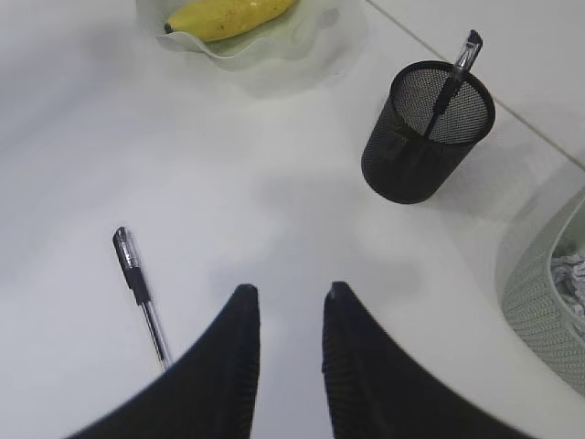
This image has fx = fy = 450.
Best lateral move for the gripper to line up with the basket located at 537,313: right.
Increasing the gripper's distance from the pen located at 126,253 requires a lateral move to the right.
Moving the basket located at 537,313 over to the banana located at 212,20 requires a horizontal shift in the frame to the left.
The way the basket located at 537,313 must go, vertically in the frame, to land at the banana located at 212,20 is up.
